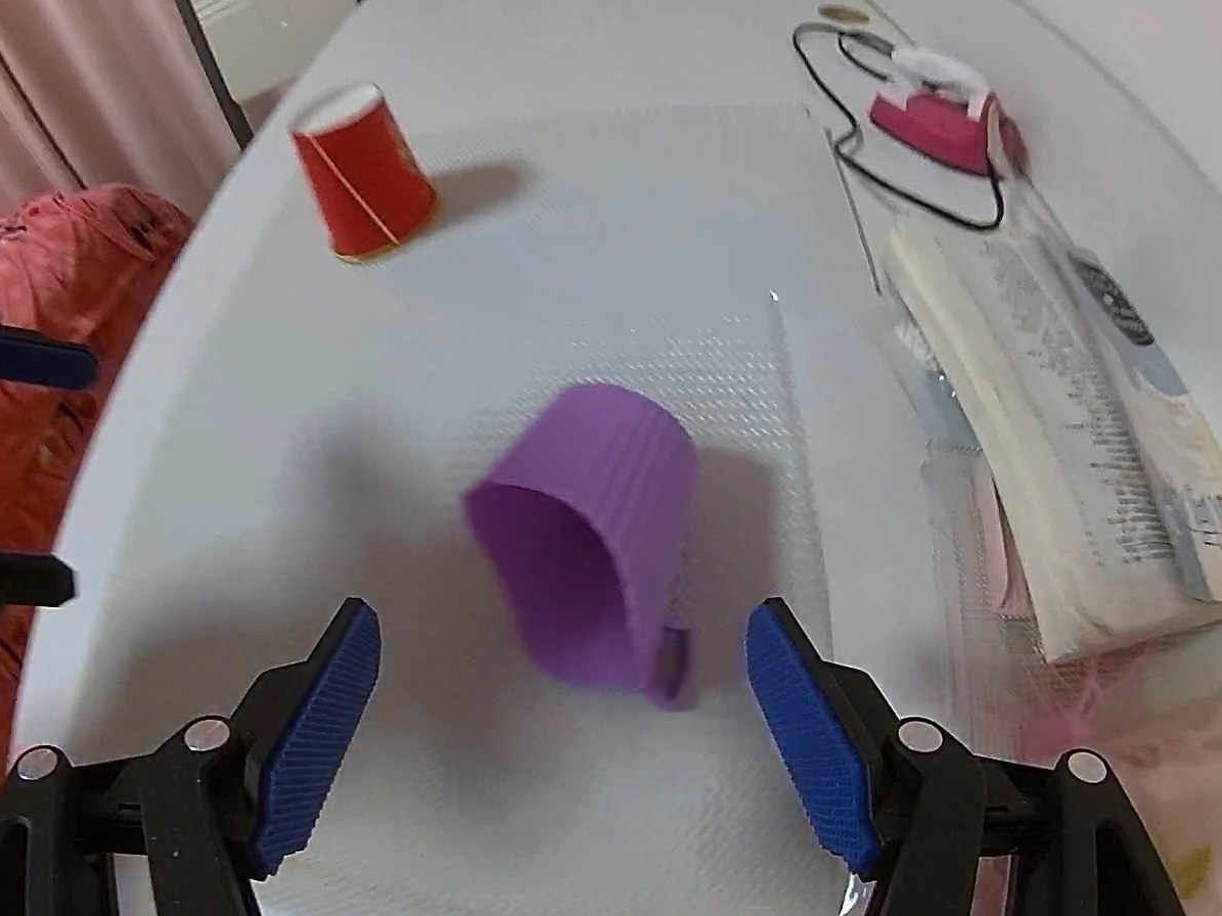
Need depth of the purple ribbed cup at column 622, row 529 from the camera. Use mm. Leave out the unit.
155
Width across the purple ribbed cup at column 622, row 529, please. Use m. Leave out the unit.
0.063
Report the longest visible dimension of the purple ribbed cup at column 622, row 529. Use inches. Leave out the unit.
3.6
